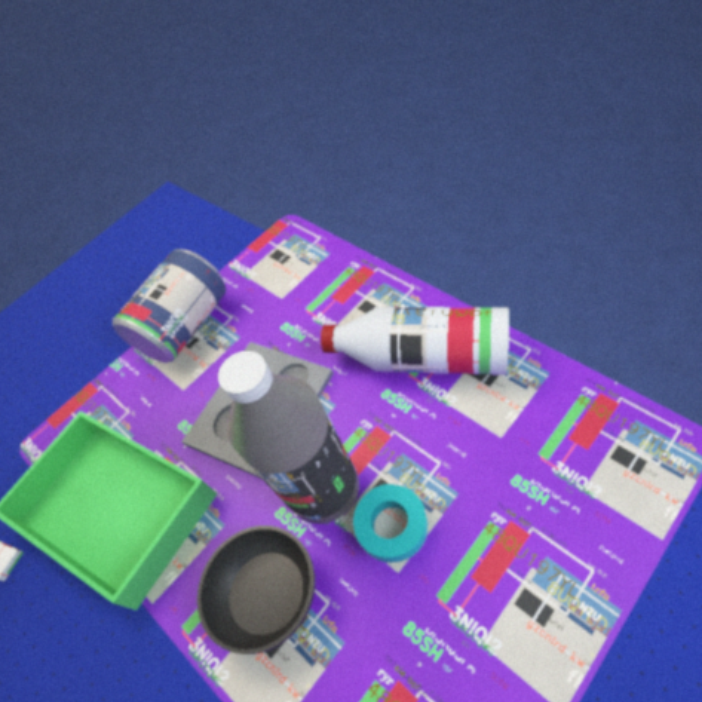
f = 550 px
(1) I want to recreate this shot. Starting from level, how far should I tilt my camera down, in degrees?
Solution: 54
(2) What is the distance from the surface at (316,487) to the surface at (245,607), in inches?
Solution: 4.9
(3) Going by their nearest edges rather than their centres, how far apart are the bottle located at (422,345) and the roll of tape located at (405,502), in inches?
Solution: 4.4
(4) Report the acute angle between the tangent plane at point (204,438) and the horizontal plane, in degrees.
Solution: 0
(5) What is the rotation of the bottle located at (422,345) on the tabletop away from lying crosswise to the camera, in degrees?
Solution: 9
